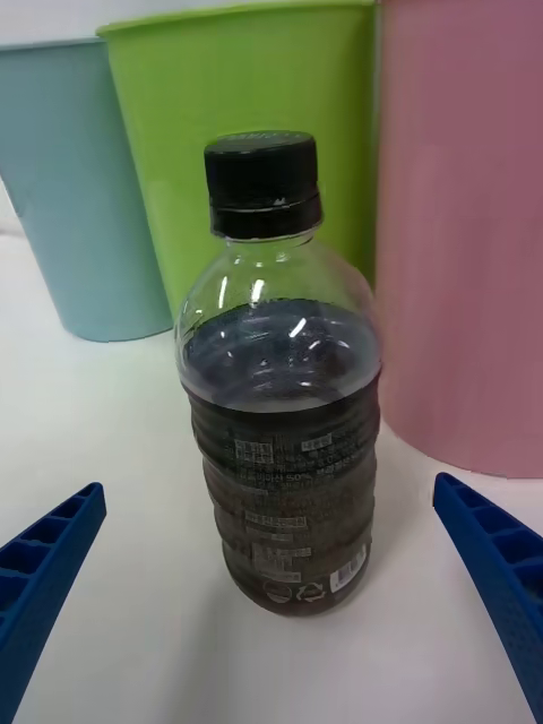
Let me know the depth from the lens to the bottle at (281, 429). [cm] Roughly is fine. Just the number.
13
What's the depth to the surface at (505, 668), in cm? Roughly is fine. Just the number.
17
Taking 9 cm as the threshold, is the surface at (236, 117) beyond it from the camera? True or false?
True
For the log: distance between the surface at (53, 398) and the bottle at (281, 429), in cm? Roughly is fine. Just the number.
27
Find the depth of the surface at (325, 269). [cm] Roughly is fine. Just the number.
13
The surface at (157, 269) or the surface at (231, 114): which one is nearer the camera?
surface at (231, 114)
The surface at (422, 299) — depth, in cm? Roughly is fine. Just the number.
22
